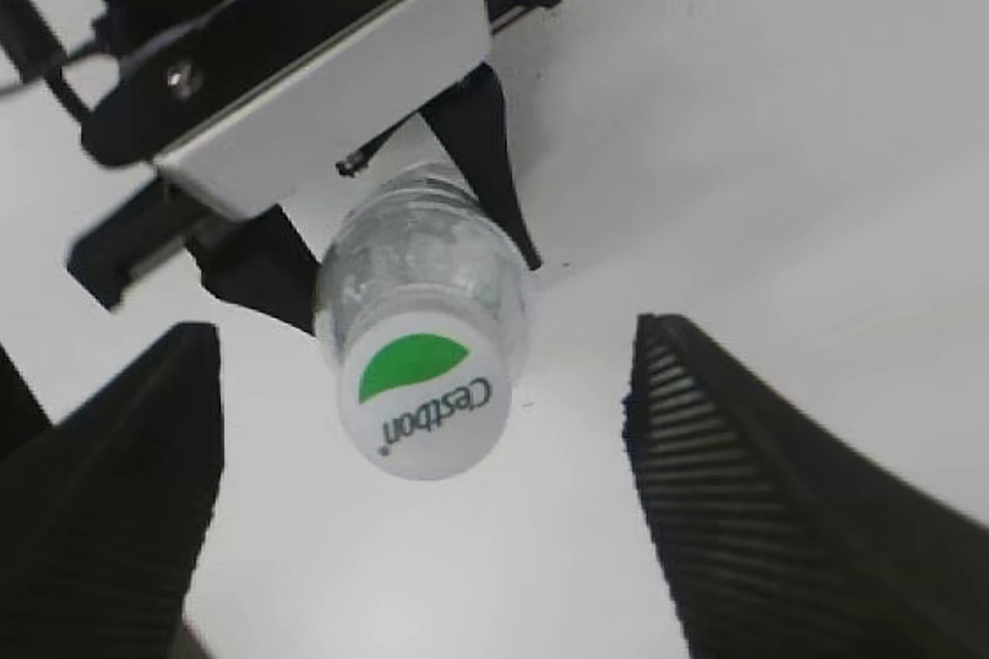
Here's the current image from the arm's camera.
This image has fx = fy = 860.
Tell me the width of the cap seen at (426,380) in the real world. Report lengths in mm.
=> The cap seen at (426,380): about 30 millimetres.
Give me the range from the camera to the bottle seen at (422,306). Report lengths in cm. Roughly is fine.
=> It's 15 centimetres away.
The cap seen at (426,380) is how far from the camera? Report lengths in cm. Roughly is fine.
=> Estimated at 15 centimetres.
